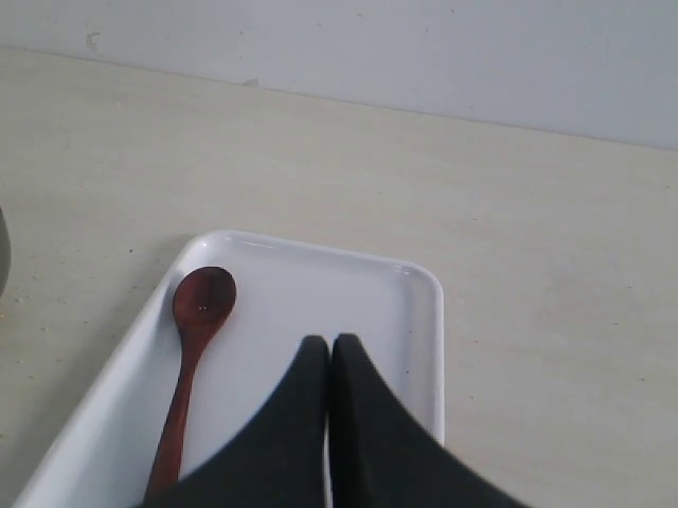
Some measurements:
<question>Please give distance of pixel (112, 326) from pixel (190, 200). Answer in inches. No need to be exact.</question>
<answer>6 inches</answer>
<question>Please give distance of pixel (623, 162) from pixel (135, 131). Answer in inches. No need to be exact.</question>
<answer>22 inches</answer>
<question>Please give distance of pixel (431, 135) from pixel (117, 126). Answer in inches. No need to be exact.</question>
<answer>14 inches</answer>
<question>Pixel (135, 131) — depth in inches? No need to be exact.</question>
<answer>22 inches</answer>
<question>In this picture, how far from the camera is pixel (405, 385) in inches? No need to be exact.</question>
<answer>13 inches</answer>
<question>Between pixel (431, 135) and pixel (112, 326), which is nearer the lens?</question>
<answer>pixel (112, 326)</answer>
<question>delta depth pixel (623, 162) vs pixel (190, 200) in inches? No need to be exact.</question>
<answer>5 inches</answer>
